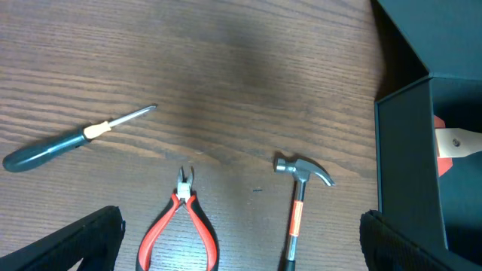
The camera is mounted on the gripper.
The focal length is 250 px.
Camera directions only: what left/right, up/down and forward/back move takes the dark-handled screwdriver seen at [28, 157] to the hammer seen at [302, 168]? 0.269 metres right, 0.014 metres down, 0.033 metres forward
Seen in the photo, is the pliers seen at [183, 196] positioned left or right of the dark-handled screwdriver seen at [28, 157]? Right
